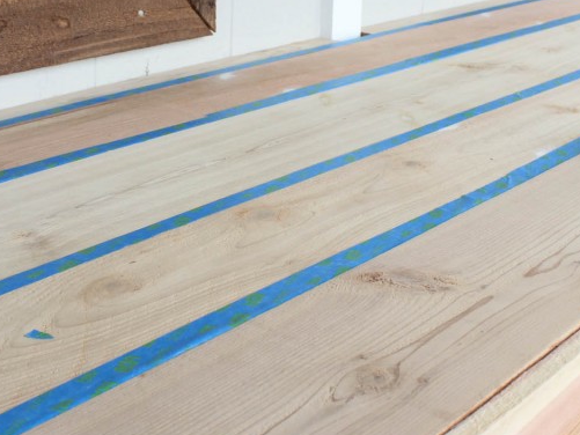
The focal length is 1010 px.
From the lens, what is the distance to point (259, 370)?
0.71m

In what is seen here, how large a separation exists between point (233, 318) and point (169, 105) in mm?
615

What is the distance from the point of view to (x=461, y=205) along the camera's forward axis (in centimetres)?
102

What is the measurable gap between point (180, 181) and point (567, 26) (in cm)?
114

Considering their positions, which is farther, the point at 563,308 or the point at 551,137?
the point at 551,137

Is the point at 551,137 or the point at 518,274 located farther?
the point at 551,137

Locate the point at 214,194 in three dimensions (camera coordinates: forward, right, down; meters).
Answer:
(1.02, -0.08, -0.02)

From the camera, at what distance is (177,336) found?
29.6 inches

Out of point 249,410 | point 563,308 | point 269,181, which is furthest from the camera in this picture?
point 269,181

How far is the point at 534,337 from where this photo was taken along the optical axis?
771 mm

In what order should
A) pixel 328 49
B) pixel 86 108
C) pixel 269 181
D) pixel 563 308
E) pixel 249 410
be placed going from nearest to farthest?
1. pixel 249 410
2. pixel 563 308
3. pixel 269 181
4. pixel 86 108
5. pixel 328 49

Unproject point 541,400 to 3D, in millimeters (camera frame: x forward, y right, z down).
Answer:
(730, 178, 130)

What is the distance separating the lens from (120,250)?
89 cm

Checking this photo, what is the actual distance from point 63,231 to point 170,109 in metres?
0.43

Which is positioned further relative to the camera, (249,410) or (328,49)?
(328,49)

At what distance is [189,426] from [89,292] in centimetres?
21

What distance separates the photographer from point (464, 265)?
0.89m

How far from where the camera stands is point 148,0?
1436mm

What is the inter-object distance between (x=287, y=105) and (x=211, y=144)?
0.20m

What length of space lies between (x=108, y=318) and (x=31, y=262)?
0.42 feet

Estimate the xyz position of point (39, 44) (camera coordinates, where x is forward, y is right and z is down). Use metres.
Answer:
(1.30, -0.33, -0.23)

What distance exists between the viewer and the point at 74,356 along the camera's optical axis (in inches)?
28.2

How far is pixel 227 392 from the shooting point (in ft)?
2.23
